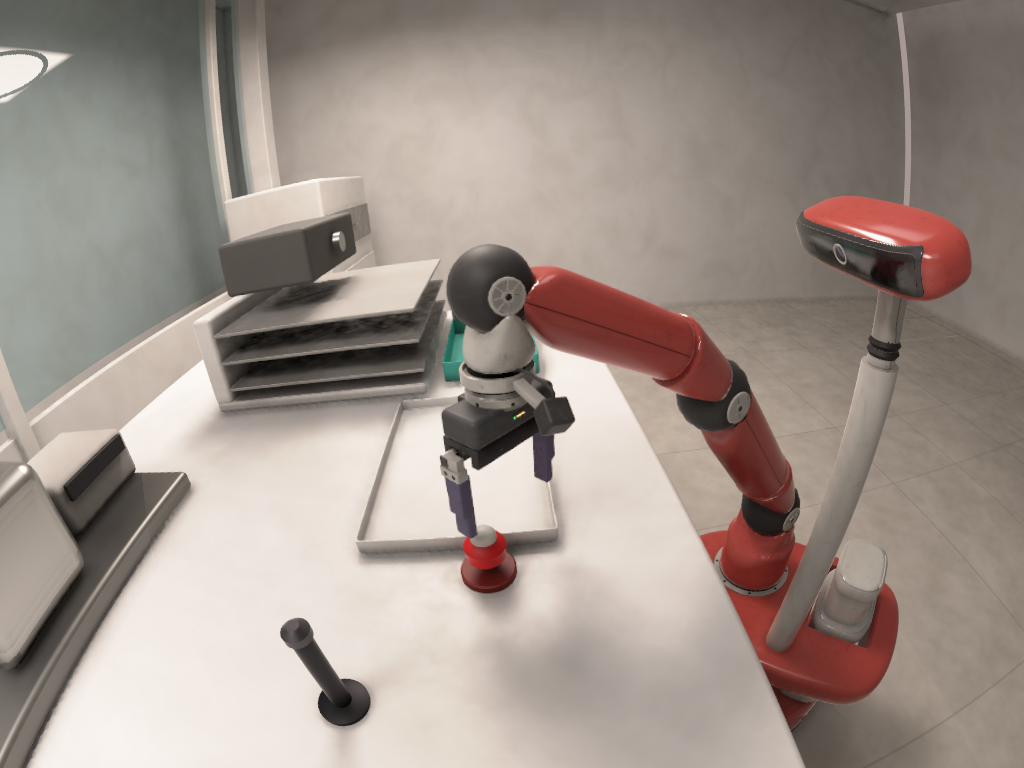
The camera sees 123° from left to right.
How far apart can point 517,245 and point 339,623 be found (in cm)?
347.5

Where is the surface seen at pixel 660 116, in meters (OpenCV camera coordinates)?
(1.170, -2.107, 3.223)

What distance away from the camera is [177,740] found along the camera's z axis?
29.0 cm

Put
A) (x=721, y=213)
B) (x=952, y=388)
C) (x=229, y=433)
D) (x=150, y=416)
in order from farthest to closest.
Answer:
(x=721, y=213), (x=952, y=388), (x=150, y=416), (x=229, y=433)

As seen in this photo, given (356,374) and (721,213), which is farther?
(721,213)

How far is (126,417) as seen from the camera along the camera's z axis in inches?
58.74

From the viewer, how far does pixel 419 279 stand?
109.8cm

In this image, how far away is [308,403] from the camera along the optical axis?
37.21 inches

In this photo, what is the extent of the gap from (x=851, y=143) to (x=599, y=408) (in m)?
4.498

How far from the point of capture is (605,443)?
73.7 cm

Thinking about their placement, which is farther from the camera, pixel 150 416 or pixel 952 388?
pixel 952 388

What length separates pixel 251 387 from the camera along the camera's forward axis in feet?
3.018

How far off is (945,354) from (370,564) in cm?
416.4

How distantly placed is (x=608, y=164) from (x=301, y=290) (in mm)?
2970

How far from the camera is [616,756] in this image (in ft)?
0.989

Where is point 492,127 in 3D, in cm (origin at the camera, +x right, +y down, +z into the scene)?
(-14.7, -193.4, 323.6)

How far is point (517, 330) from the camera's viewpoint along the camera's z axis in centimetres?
38.9

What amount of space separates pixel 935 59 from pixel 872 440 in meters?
5.171

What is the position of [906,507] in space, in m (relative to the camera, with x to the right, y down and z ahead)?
(1.606, 0.503, 1.426)

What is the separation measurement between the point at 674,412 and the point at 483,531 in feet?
6.668

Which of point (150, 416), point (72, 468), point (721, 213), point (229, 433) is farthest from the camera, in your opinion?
point (721, 213)

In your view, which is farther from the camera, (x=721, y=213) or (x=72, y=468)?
(x=721, y=213)

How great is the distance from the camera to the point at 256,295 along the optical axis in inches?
42.08
